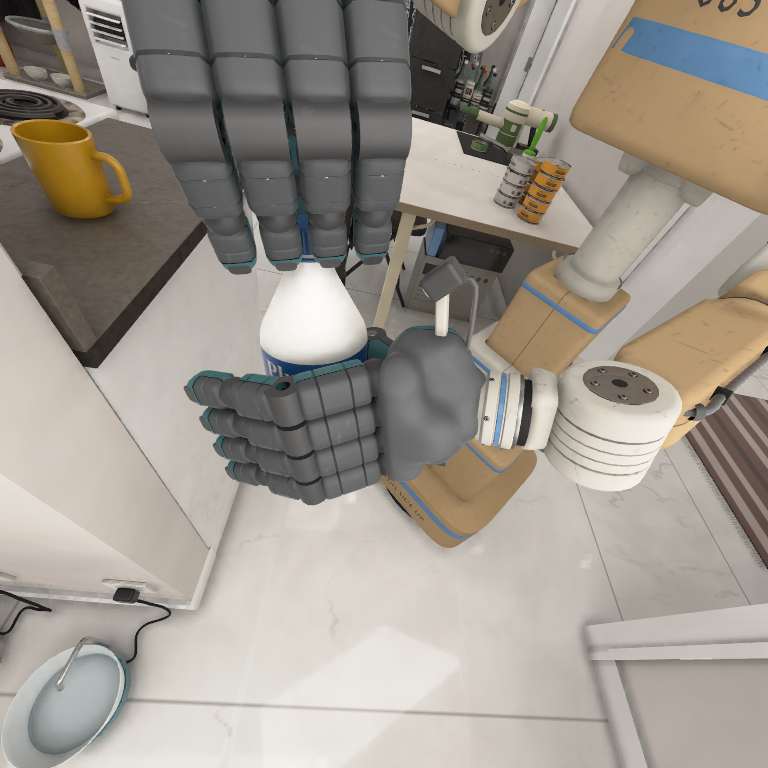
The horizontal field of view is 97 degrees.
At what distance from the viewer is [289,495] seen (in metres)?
0.27

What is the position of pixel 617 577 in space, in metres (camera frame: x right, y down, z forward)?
(0.881, 0.730, 1.273)

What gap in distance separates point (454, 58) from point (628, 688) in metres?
3.74

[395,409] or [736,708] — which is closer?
[395,409]

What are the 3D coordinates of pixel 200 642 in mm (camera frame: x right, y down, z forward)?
(-493, 694, 906)

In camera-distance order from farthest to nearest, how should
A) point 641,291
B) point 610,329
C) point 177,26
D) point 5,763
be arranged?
point 610,329, point 641,291, point 5,763, point 177,26

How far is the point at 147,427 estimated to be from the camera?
0.52m

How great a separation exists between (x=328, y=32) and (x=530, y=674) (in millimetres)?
1432

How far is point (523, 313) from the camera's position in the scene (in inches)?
29.51

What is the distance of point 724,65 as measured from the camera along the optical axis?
402 mm

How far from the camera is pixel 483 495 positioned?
1144 millimetres

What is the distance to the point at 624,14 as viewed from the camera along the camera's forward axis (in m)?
1.51

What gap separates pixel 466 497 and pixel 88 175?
1118 millimetres

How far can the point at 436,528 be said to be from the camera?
113.1 cm

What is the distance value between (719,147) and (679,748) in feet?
4.20

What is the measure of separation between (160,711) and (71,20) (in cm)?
498.1

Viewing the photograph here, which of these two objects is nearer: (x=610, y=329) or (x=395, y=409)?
(x=395, y=409)

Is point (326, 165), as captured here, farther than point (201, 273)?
No

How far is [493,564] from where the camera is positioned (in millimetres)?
1203

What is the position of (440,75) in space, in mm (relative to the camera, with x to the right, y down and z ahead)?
(446, -2434, 2662)

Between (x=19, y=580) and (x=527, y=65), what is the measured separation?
4.20 m

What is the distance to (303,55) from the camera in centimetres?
14.0

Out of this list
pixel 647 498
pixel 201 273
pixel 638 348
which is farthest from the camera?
pixel 647 498
